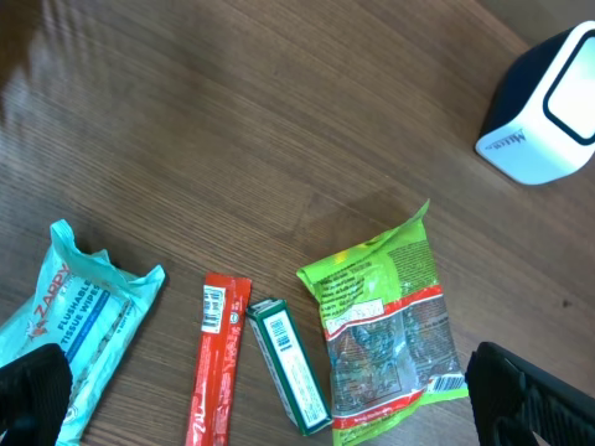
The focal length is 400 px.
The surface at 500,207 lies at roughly 0.421m from the camera.
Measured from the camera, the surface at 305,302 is 0.326m away.
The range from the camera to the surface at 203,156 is 0.305m.
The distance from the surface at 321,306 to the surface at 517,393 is 0.221m.
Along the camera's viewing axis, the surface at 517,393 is 0.079m out.
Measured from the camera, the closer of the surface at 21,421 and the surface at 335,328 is the surface at 21,421.
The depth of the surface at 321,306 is 0.297m.
